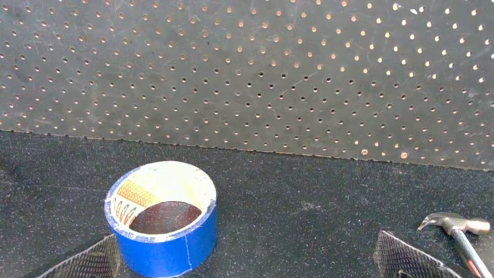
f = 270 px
**For alignment with the hammer at pixel x=460, y=235, what lateral step should the arm take (cm)? Count right as positive.**
+18.9

**What's the distance from my viewpoint to the hammer at pixel x=460, y=235 (cm)?**
25.1

**Along the tool's pointing axis, how far past the tip is the blue tape roll at pixel x=162, y=219 (cm)?**
11.5

